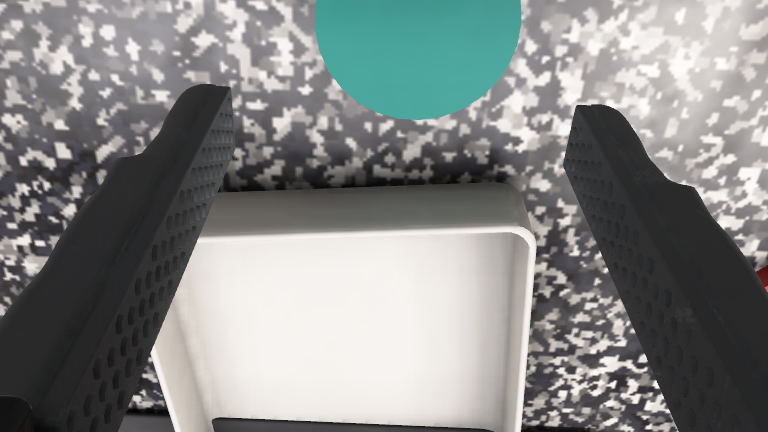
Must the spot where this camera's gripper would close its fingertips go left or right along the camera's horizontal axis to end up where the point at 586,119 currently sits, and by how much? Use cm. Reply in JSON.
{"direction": "right", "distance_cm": 4.1}

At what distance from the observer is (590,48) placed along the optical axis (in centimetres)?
24.0

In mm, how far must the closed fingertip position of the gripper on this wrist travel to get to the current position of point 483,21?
78

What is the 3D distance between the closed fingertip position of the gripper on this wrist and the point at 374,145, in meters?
0.095

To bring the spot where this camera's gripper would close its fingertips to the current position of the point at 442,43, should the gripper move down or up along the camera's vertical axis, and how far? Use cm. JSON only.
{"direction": "up", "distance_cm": 3.6}

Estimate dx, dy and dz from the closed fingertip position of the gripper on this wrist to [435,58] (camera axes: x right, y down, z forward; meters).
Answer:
(0.013, -0.032, 0.066)

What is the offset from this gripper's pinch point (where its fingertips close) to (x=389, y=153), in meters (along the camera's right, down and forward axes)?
(-0.002, -0.002, 0.096)

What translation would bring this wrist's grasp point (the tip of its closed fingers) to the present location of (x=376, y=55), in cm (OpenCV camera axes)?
(-0.7, -3.3, 6.5)

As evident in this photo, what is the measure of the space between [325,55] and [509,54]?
6.2 centimetres

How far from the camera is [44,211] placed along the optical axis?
10.99 inches

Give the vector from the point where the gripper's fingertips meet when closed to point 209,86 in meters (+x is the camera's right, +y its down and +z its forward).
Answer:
(-0.045, -0.008, -0.008)

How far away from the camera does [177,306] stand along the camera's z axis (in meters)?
0.297

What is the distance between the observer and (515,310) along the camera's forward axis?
0.917 ft

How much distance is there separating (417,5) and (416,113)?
38 millimetres

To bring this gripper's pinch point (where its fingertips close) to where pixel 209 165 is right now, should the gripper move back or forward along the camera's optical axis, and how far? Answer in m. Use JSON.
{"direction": "back", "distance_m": 0.023}

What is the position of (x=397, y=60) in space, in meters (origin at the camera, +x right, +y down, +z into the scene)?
(0.005, -0.053, 0.233)

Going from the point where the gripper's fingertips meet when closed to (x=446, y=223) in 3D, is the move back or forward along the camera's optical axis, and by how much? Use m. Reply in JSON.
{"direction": "forward", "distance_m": 0.075}

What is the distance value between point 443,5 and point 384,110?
0.136ft

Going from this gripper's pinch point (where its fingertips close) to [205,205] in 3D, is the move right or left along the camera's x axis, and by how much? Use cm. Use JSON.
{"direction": "left", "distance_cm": 4.1}

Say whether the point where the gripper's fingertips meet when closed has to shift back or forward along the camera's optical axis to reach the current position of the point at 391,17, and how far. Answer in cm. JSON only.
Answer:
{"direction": "forward", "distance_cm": 5.8}
